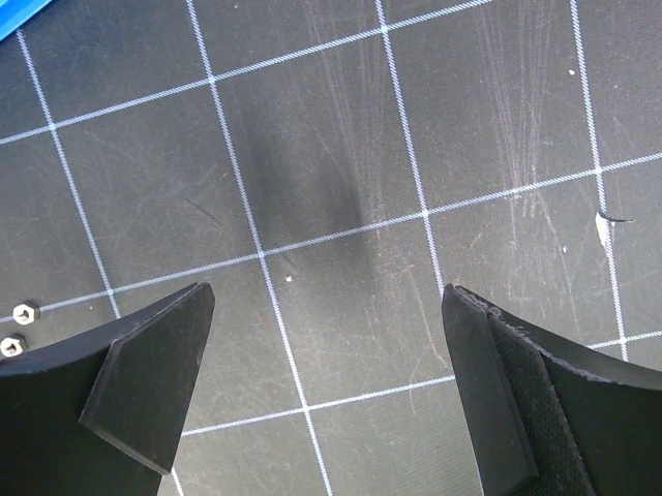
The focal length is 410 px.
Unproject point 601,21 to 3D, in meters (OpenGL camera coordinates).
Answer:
(0.150, 0.126, -0.223)

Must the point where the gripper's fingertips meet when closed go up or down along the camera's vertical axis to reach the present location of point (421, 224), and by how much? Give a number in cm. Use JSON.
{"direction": "up", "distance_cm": 3.2}

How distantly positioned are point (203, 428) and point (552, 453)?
0.255 metres

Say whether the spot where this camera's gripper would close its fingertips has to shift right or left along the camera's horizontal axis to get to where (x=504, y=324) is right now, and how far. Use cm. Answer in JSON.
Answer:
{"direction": "right", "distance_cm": 4.6}

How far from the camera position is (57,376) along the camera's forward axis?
0.068 m

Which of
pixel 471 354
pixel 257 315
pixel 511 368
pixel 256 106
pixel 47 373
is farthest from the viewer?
pixel 257 315

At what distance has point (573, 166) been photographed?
0.237m

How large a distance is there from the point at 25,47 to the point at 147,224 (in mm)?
126

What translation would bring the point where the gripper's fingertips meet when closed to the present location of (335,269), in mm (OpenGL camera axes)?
(5, 4, -104)

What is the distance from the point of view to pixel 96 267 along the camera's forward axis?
261 millimetres

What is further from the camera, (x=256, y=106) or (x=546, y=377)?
(x=256, y=106)

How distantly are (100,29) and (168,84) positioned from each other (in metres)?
0.050

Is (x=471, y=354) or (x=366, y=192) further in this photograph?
(x=366, y=192)

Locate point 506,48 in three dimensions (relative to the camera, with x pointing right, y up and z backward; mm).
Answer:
(99, 113, -228)

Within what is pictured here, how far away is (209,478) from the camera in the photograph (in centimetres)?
28.3

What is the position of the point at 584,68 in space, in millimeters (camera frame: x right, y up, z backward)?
(143, 102, -228)

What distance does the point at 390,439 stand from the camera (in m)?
0.272

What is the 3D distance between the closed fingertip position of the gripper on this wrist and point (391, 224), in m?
0.110

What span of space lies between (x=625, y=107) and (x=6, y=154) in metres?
0.374

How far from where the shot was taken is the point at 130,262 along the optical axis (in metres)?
0.259

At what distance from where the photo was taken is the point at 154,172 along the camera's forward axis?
9.80 inches

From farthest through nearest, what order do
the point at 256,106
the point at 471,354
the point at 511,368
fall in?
the point at 256,106
the point at 471,354
the point at 511,368

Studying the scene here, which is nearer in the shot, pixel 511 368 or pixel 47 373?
pixel 47 373

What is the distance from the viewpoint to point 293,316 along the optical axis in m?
0.260

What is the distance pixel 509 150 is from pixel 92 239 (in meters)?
0.264

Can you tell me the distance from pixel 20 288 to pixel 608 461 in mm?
323

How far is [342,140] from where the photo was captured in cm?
24.0
